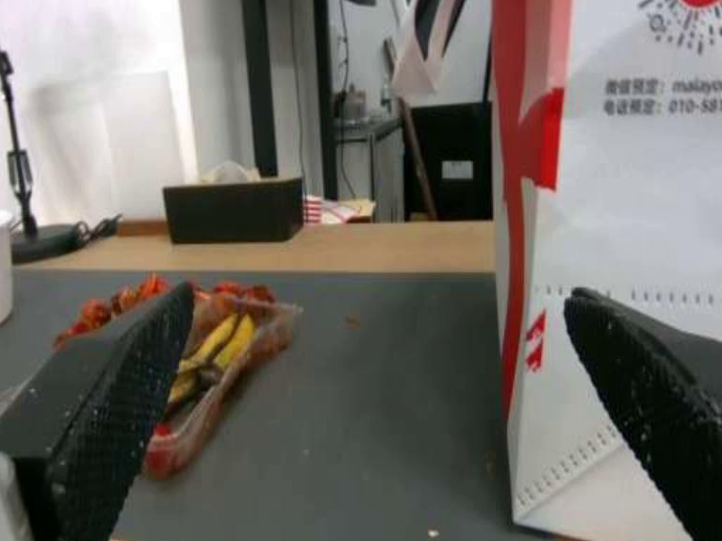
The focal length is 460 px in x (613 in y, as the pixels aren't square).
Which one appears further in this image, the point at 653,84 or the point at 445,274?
the point at 445,274

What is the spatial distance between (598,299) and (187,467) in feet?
0.896

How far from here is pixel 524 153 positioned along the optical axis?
0.728ft

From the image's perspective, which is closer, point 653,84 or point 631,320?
point 631,320

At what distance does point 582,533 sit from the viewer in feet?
0.754

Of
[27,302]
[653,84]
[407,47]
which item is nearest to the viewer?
[653,84]

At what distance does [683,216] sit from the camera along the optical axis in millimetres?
180

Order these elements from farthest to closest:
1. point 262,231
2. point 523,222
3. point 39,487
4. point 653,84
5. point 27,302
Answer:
point 262,231 > point 27,302 > point 523,222 > point 653,84 > point 39,487

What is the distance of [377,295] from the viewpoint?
0.548 m

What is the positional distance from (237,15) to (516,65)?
925 millimetres

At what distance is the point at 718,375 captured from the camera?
0.085 meters

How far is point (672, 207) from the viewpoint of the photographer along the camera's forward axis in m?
0.180

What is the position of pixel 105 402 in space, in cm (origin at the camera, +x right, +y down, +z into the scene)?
(-4.7, 1.8, 8.1)

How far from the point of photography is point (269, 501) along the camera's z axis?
0.902 ft

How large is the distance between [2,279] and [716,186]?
65.0cm

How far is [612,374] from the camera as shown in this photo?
10.8 centimetres

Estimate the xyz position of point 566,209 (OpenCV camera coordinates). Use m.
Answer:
(0.085, -0.019, 0.192)

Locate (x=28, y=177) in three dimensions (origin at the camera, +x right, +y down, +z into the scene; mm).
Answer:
(-617, -129, 812)

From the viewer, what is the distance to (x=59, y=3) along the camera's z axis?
0.862 metres

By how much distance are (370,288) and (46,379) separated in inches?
19.29

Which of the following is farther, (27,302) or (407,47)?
(27,302)

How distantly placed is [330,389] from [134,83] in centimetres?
69.2

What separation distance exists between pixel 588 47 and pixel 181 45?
32.52 inches
